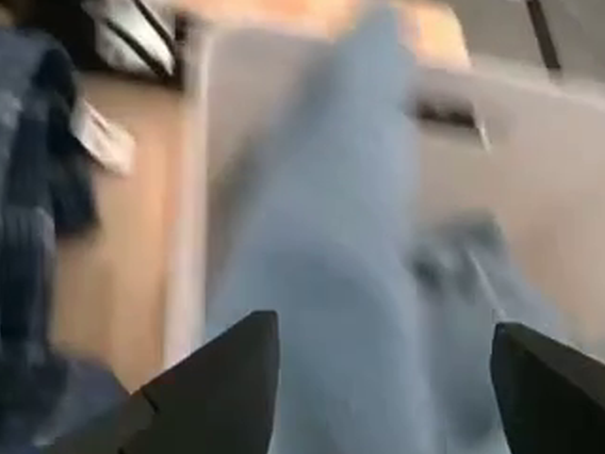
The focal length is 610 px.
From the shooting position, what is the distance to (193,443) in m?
0.066

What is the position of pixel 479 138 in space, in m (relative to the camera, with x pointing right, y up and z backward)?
(0.111, 0.055, -0.378)

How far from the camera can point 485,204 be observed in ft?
1.436

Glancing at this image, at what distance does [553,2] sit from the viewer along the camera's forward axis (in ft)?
7.068

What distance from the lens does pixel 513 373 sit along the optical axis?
9.4cm

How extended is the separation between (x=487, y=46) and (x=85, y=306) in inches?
70.64

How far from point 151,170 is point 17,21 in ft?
0.486

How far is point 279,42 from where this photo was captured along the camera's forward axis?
0.947 feet

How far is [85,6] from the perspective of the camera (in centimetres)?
45.6

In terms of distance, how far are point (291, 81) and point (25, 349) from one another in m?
0.224

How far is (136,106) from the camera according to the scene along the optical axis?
1.632 ft

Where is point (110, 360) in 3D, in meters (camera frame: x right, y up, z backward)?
(-0.125, -0.088, -0.398)

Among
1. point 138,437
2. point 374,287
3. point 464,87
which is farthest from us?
point 464,87

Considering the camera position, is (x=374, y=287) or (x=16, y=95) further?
(x=16, y=95)

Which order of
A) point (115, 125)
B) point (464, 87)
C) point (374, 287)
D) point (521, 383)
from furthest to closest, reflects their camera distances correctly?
point (115, 125), point (464, 87), point (374, 287), point (521, 383)

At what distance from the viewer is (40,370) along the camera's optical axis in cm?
36.0

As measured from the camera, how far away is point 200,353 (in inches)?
3.51

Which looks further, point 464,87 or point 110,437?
point 464,87

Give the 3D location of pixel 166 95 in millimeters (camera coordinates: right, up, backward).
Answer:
(-111, 108, -513)

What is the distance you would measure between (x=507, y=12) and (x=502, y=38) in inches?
5.28

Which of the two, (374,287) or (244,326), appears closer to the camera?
(244,326)

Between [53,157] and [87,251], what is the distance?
6.8cm

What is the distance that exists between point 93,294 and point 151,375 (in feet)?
0.225
